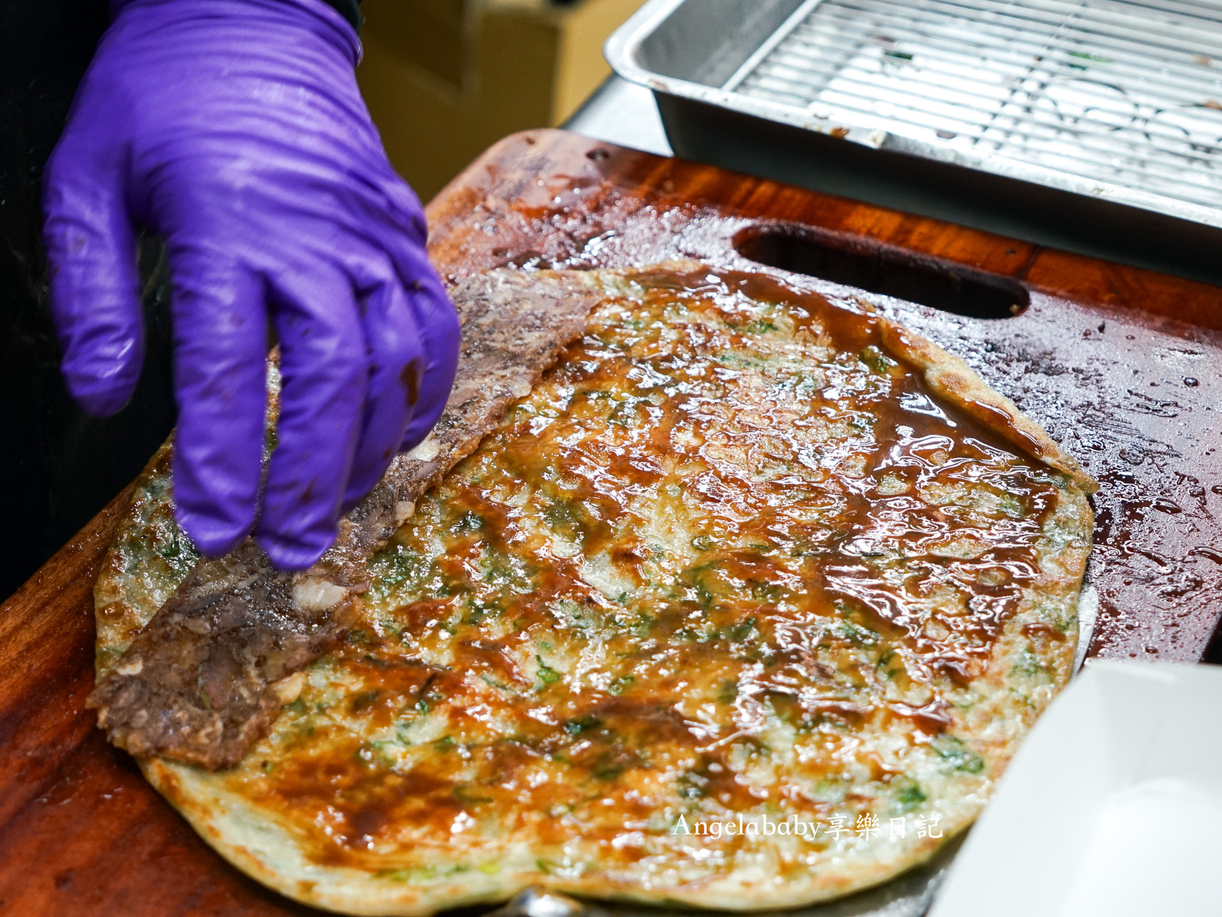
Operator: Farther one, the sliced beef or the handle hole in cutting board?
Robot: The handle hole in cutting board
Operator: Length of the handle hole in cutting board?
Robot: Roughly 9.5 centimeters
